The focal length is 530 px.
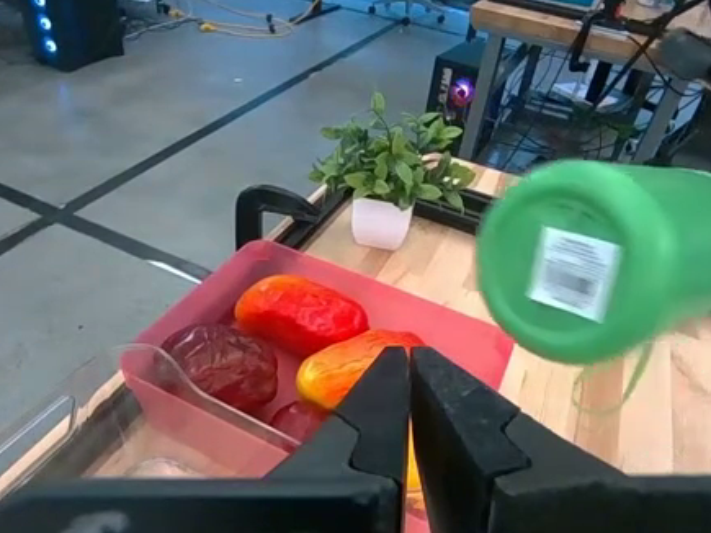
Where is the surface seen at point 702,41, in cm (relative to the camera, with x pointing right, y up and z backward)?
(18.6, 12.1, -28.1)

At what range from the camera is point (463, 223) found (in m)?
0.661

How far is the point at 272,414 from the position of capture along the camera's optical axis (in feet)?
1.338

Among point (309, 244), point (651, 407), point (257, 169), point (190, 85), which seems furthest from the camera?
point (190, 85)

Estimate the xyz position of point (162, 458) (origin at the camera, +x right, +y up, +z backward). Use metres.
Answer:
(-0.142, -0.142, -0.388)

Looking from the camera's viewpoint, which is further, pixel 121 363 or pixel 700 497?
pixel 121 363

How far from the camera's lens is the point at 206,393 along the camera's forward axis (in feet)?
1.185

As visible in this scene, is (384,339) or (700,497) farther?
(384,339)

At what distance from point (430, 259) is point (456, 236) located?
64 millimetres

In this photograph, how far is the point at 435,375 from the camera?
89 millimetres

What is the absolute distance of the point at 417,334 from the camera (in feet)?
1.519

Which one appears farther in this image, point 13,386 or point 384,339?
point 13,386

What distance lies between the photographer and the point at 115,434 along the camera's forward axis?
39.0 centimetres

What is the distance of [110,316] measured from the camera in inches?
65.72

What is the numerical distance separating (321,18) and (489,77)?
3.241 meters

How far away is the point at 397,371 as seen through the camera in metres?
0.091

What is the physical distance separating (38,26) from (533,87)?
283.3 cm

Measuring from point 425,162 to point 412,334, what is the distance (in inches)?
7.89

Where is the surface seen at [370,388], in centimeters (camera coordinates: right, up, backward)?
(0.2, -1.9, -8.4)

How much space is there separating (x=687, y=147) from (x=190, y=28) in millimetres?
4348

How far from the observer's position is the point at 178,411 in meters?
0.358

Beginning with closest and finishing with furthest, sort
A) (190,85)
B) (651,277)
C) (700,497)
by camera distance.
1. (700,497)
2. (651,277)
3. (190,85)

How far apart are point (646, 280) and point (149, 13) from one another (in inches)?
183.10
